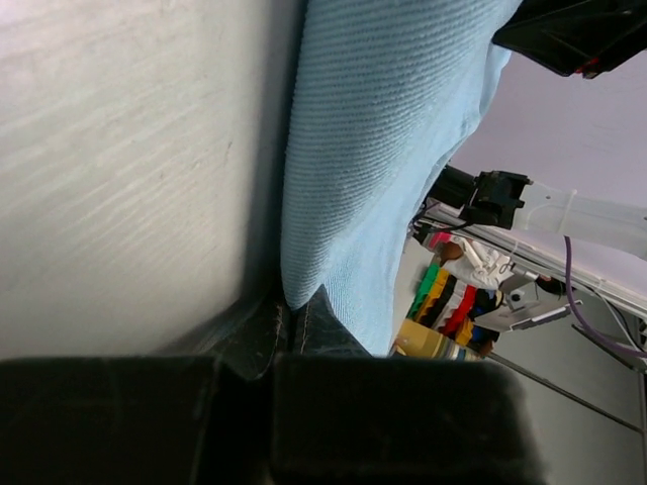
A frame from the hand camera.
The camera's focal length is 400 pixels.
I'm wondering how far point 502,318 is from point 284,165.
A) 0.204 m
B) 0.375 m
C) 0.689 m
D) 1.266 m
D
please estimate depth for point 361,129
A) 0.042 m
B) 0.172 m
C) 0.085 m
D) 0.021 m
C
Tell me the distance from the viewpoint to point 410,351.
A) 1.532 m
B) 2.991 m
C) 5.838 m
B
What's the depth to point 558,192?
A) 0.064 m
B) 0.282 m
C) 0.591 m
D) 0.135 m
C
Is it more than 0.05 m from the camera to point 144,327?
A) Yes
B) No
A
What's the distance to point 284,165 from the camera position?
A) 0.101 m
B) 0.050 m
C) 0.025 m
A
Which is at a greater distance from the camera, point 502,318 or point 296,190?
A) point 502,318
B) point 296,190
A
